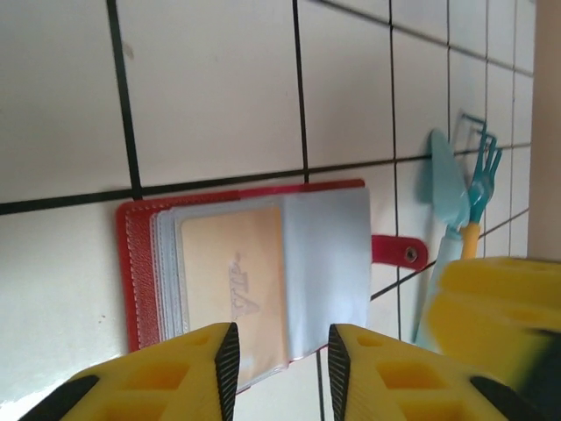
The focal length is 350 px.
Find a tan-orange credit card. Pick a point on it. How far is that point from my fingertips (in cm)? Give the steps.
Where the fingertips would meet: at (284, 338), depth ≈ 9.4 cm
Tan-orange credit card: at (232, 250), depth ≈ 16.3 cm
Forward = object depth - fingertip depth = 16.3 - 9.4 = 6.9 cm
Right of the fingertips ≈ -2.3 cm
Down from the fingertips ≈ -1.6 cm
Straight-line distance = √(forward² + right² + down²) = √(6.9² + (-2.3)² + (-1.6)²) = 7.4 cm
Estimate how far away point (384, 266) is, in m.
0.270
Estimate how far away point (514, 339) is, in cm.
10.1
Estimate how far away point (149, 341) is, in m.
0.142
